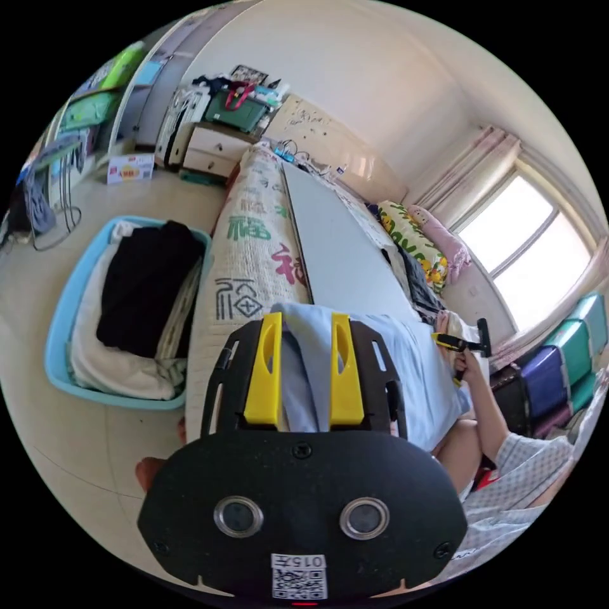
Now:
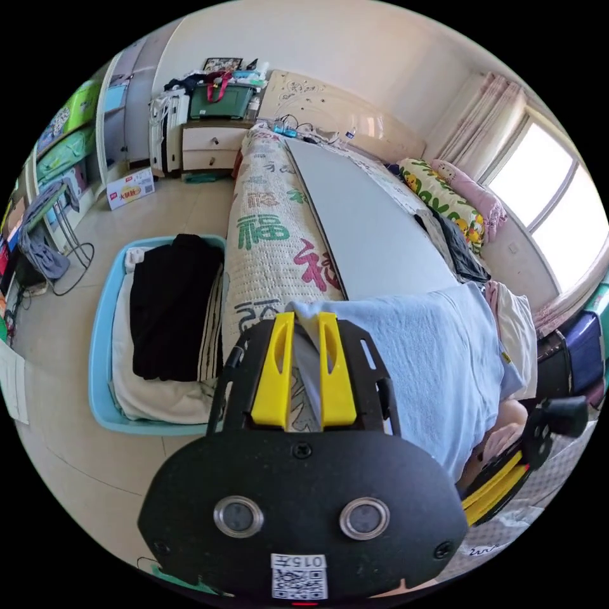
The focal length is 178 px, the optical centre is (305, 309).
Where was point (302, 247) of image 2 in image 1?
[280, 249]
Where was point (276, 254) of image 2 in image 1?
[258, 248]
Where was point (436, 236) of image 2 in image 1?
[397, 269]
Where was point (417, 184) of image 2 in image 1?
[391, 224]
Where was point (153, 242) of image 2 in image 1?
[144, 221]
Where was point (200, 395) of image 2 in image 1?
[155, 373]
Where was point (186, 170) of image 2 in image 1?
[185, 167]
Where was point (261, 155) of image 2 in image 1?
[259, 170]
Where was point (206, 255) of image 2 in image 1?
[188, 246]
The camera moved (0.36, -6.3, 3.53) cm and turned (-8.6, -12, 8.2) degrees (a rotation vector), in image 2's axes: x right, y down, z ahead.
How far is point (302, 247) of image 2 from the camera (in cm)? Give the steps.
In image 1: (280, 249)
Lens distortion: small
Corrected for the turn = (280, 249) rotated by (8.6, 12, -8.2) degrees = (306, 220)
Parallax in y = 220 − 247 = -27 px
Pixels from centre = 220 − 309 = -89 px
Depth = (focal length × move down − pixels from centre × move ahead) / parallax = (178 × (-6.3) − (-89) × 3.53) / (-27) = (-1121.4 − (-314.17)) / (-27) = -807.23 / (-27) = 29.9 cm
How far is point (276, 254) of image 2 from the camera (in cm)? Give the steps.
In image 1: (258, 248)
Lens distortion: small
Corrected for the turn = (258, 248) rotated by (8.6, 12, -8.2) degrees = (284, 224)
Parallax in y = 224 − 254 = -30 px
Pixels from centre = 224 − 309 = -85 px
Depth = (focal length × move down − pixels from centre × move ahead) / parallax = (178 × (-6.3) − (-85) × 3.53) / (-30) = (-1121.4 − (-300.05)) / (-30) = -821.35 / (-30) = 27.4 cm
